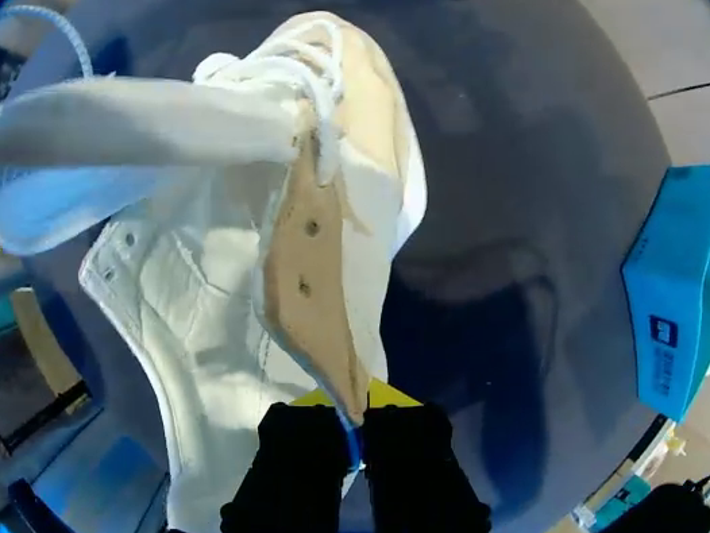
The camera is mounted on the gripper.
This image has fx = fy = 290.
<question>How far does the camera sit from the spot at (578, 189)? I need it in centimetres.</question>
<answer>The camera sees the spot at (578, 189) at a depth of 23.8 cm.</answer>
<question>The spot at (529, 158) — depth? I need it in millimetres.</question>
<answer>The spot at (529, 158) has a depth from the camera of 229 mm.</answer>
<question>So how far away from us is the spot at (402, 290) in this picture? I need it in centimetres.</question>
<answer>The z-distance from the camera to the spot at (402, 290) is 23.7 cm.</answer>
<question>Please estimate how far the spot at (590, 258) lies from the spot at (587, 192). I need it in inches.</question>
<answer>Straight-line distance, the spot at (590, 258) to the spot at (587, 192): 3.1 in.</answer>
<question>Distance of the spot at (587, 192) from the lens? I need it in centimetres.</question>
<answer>From where the picture was taken, the spot at (587, 192) is about 24.0 cm away.</answer>
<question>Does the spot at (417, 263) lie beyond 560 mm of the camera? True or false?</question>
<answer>False</answer>
